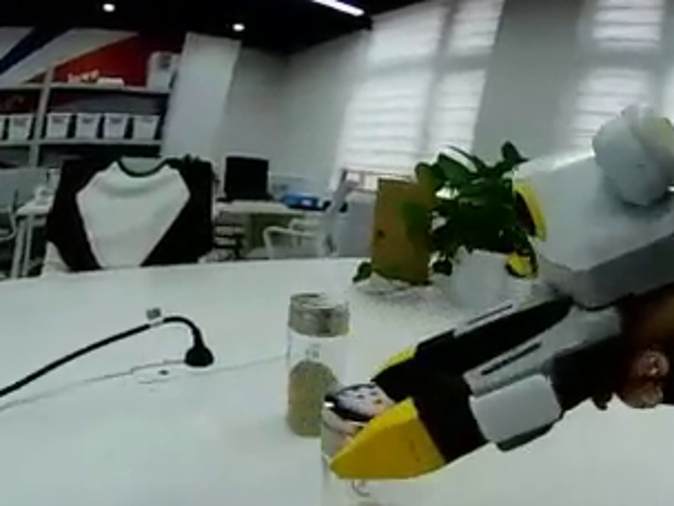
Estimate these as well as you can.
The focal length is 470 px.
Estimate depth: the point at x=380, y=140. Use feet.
13.4 feet
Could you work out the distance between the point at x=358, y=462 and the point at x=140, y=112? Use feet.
17.5 feet
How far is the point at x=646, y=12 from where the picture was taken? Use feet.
6.9 feet
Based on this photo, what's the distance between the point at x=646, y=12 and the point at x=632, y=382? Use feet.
9.7 feet
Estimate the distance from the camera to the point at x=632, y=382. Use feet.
0.5 feet
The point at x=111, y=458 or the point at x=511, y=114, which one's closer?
the point at x=111, y=458
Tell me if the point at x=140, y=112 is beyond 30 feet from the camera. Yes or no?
no
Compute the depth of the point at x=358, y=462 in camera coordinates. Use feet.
0.6 feet
